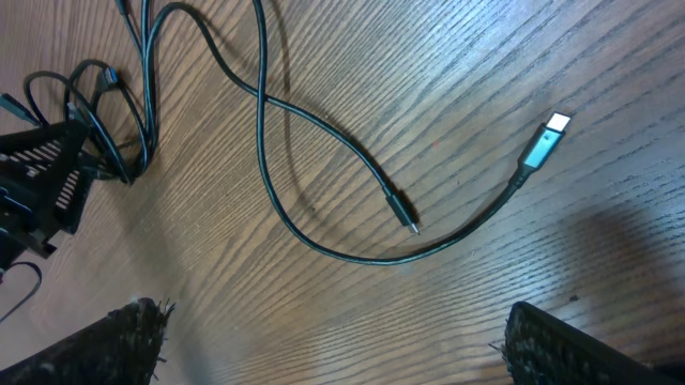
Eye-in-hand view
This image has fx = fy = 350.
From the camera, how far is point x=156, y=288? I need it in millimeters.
about 442 mm
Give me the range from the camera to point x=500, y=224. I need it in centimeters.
about 20.1 cm
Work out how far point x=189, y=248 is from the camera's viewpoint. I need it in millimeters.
about 370 mm
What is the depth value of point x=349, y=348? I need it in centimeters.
about 30.6 cm
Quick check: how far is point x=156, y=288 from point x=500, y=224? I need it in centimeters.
about 42.0 cm
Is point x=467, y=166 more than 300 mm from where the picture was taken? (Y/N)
N
